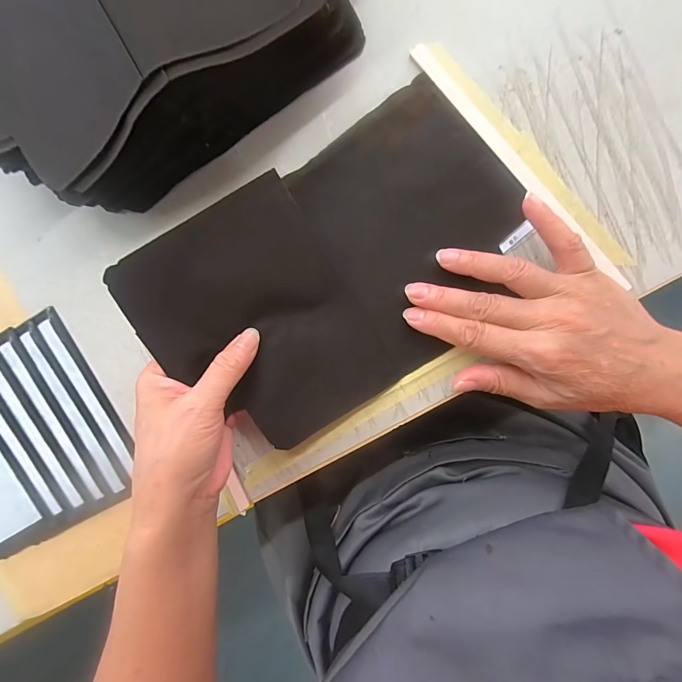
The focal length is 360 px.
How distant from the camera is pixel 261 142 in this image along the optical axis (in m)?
0.27

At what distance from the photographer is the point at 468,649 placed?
0.593 ft

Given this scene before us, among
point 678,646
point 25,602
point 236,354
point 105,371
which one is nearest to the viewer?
point 678,646

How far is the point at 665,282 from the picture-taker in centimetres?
24.4

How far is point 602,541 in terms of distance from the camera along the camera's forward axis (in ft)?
0.66

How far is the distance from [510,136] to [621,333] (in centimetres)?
14.8

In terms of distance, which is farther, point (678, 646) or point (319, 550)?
point (319, 550)

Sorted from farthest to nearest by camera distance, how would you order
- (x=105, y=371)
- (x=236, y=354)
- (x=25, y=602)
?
1. (x=25, y=602)
2. (x=105, y=371)
3. (x=236, y=354)

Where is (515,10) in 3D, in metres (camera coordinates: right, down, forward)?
(0.115, -0.216, 0.236)

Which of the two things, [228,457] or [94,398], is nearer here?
[228,457]

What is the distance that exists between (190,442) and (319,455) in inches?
4.36

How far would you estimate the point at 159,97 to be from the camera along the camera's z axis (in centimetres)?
20.6

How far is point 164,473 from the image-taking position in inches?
8.14

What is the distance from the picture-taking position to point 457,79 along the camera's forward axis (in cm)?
24.3

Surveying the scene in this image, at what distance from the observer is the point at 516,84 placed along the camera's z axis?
24.2 centimetres

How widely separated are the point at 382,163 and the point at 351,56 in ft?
0.25

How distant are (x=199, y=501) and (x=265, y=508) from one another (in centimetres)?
23.6

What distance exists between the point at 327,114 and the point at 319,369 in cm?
18.5

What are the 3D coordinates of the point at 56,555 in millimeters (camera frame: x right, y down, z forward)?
(-261, 196, 330)

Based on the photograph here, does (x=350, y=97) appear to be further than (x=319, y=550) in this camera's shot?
No

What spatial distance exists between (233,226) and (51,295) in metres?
0.18

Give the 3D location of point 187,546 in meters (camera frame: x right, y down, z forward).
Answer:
(-0.096, 0.128, 0.224)

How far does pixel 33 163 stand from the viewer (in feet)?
0.79
